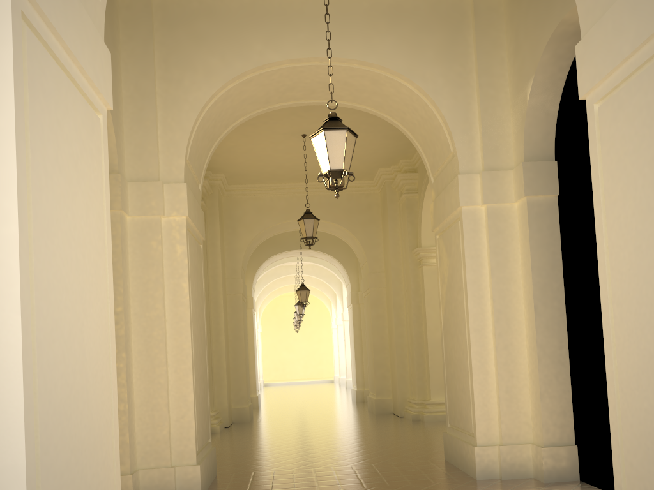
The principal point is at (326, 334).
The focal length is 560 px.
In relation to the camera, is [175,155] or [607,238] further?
[175,155]

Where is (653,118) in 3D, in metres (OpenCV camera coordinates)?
(2.07, -1.36, 3.54)

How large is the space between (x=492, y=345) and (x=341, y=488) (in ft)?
8.85

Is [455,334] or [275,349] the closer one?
[455,334]

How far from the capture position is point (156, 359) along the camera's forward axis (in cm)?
694

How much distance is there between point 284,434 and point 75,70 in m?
9.86

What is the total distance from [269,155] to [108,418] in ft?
35.7

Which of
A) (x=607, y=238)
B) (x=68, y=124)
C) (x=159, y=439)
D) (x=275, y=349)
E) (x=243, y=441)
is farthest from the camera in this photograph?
(x=275, y=349)

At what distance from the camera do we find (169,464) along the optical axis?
6.89 metres

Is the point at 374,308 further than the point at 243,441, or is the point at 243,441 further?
the point at 374,308

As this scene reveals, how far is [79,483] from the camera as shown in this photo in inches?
126

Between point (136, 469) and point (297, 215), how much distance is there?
10398 millimetres

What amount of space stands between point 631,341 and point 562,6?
4.10 meters

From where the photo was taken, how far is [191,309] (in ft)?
23.8

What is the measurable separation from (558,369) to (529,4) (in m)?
4.42

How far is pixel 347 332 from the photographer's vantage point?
2937 centimetres

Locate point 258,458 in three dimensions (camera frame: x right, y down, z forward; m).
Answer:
(-1.19, 2.15, 9.65)

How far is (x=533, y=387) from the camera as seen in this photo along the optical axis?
280 inches

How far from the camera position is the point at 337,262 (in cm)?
2070

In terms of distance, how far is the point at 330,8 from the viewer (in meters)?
7.39

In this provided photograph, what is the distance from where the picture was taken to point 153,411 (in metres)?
6.91

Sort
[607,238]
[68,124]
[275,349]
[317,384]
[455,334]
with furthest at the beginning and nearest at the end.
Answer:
[275,349], [317,384], [455,334], [607,238], [68,124]

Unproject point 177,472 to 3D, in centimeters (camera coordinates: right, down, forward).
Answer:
(-185, 172, 695)
